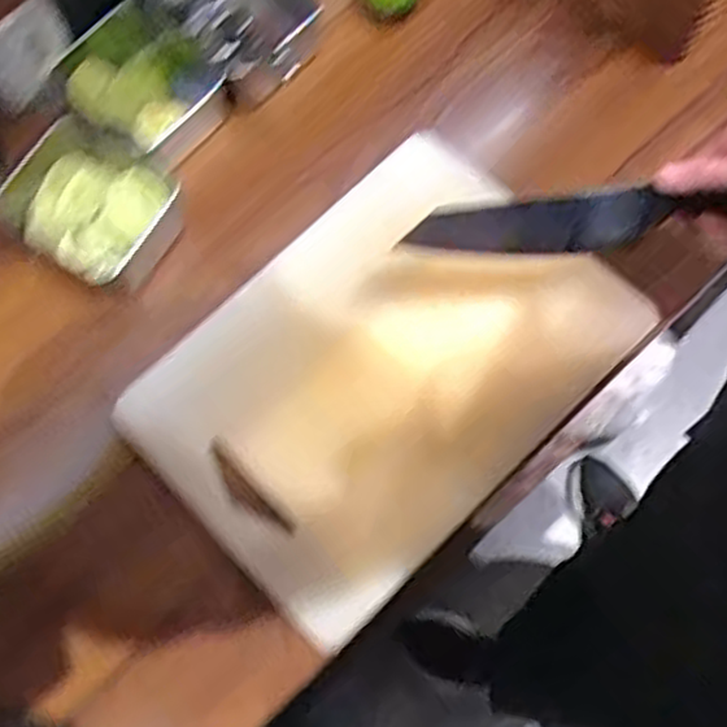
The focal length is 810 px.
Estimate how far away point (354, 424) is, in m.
0.613
